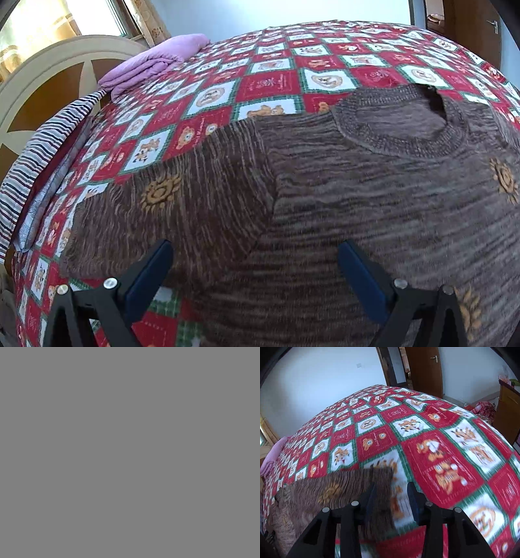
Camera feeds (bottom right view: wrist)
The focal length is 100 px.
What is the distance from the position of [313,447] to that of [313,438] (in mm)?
93

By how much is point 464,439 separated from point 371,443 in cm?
21.0

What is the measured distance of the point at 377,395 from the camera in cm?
48.2

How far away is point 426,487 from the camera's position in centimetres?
13.2

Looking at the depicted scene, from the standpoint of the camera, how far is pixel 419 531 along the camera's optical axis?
9.8 cm

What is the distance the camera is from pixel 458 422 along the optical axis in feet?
0.632

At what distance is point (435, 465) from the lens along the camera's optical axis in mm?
150

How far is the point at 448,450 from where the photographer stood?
161 mm

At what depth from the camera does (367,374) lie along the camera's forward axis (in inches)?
54.73

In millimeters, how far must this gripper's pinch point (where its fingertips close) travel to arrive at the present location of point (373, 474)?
51

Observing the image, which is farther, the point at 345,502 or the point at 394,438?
the point at 394,438

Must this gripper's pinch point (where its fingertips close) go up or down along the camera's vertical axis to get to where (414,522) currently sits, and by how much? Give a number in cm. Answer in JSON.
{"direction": "down", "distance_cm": 4.6}

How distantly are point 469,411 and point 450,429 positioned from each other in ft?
0.497

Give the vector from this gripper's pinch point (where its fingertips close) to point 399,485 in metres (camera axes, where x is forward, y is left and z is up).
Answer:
(0.016, -0.012, -0.003)

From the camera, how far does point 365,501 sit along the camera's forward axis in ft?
0.250

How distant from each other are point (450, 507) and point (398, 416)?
0.846 feet

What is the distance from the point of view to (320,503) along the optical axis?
145 millimetres

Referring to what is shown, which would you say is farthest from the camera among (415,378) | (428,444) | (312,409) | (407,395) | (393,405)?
(415,378)

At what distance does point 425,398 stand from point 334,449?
0.381m

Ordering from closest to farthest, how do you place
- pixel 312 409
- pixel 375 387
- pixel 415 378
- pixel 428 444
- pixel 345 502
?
pixel 345 502 < pixel 428 444 < pixel 375 387 < pixel 312 409 < pixel 415 378

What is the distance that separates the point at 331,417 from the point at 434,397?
56.9 centimetres

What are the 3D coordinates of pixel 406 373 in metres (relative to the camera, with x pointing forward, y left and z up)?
(2.912, -0.646, 3.440)

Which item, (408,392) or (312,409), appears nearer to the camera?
(408,392)

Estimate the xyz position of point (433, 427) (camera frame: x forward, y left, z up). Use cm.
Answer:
(20.8, -9.9, 7.1)

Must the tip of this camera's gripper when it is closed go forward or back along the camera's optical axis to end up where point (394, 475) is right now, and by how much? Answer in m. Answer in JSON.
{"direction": "forward", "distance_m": 0.030}

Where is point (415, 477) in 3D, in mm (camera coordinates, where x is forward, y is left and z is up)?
(147, -38, -28)
